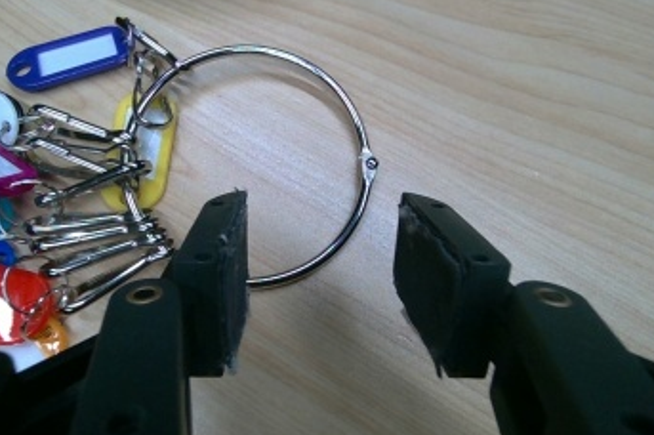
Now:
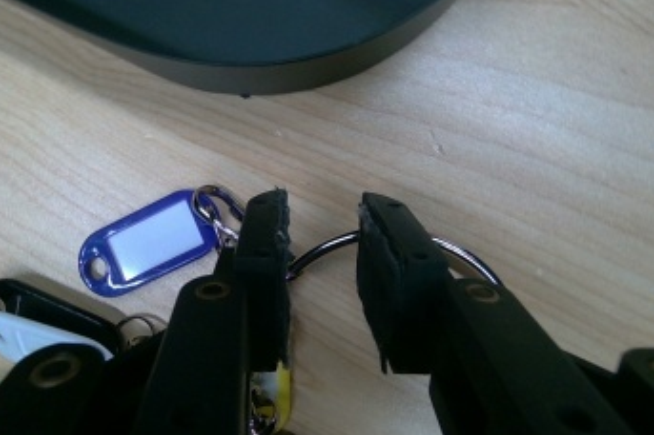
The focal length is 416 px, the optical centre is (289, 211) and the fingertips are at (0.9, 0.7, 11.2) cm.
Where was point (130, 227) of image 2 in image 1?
[58, 49]
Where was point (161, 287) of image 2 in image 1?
[71, 92]
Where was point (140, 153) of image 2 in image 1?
[81, 7]
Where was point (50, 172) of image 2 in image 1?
[4, 11]
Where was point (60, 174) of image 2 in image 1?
[14, 14]
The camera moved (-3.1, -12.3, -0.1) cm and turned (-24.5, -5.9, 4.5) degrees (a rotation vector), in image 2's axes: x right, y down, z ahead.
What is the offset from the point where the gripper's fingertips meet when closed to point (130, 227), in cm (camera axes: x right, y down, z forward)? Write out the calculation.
In image 1: (58, 49)
Lens distortion: small
Corrected for the turn = (58, 49) rotated by (24.5, 5.9, -4.5) degrees = (29, -169)
Parallax in y = -169 - 227 = -396 px
Pixels from centre = -169 - 211 = -380 px
Depth = (focal length × move down - pixels from centre × move ahead) / parallax = (416 × (-12.3) - (-380) × (-0.1)) / (-396) = (-5116.8 - 38) / (-396) = -5154.8 / (-396) = 13.0 cm
Right of the camera = (x - centre x) × depth / focal length = (130 - 289) × 13.0 / 416 = -5.0 cm
Down from the camera = (y - centre y) × depth / focal length = (227 - 211) × 13.0 / 416 = 0.5 cm
From the fingertips = (right, down, depth) - fingertips = (-5.0, 0.5, 13.0) - (0.9, 0.7, 11.2) = (-5.9, -0.2, 1.8) cm
Between the fingers? no
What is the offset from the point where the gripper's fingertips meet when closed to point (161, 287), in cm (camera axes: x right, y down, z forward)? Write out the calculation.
In image 1: (71, 92)
Lens distortion: small
Corrected for the turn = (71, 92) rotated by (24.5, 5.9, -4.5) degrees = (61, -107)
Parallax in y = -107 - 287 = -394 px
Pixels from centre = -107 - 211 = -318 px
Depth = (focal length × move down - pixels from centre × move ahead) / parallax = (416 × (-12.3) - (-318) × (-0.1)) / (-394) = (-5116.8 - 31.8) / (-394) = -5148.6 / (-394) = 13.1 cm
Right of the camera = (x - centre x) × depth / focal length = (161 - 289) × 13.1 / 416 = -4.0 cm
Down from the camera = (y - centre y) × depth / focal length = (287 - 211) × 13.1 / 416 = 2.4 cm
From the fingertips = (right, down, depth) - fingertips = (-4.0, 2.4, 13.1) - (0.9, 0.7, 11.2) = (-4.9, 1.7, 1.9) cm
Between the fingers? no
